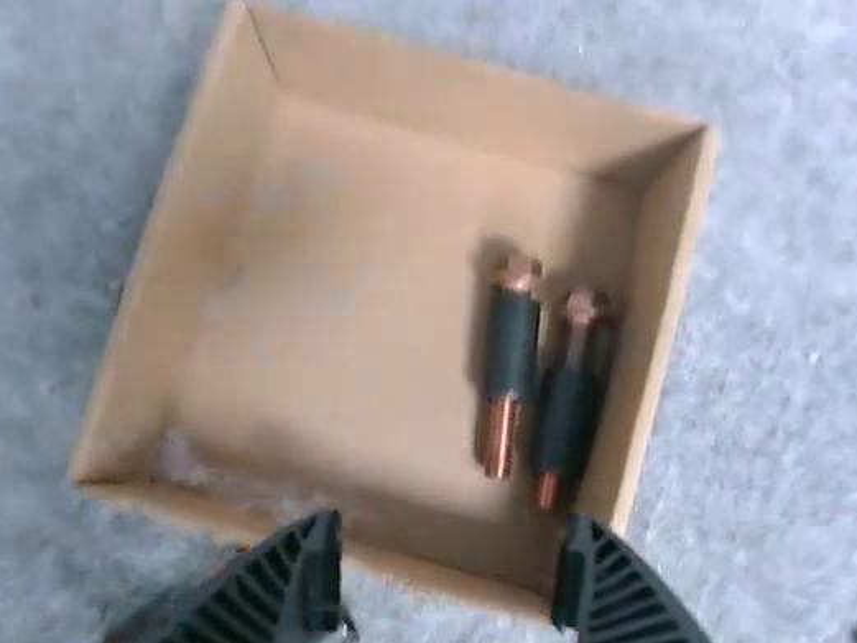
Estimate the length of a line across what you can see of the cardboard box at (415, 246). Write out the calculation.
True size ≈ 14.6 cm
Edges: (344, 509), (466, 62)
Apparent size = √((466 − 344)² + (509 − 62)²) = 463 px
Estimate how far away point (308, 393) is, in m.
0.257
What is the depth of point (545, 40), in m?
0.273
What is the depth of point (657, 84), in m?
0.270
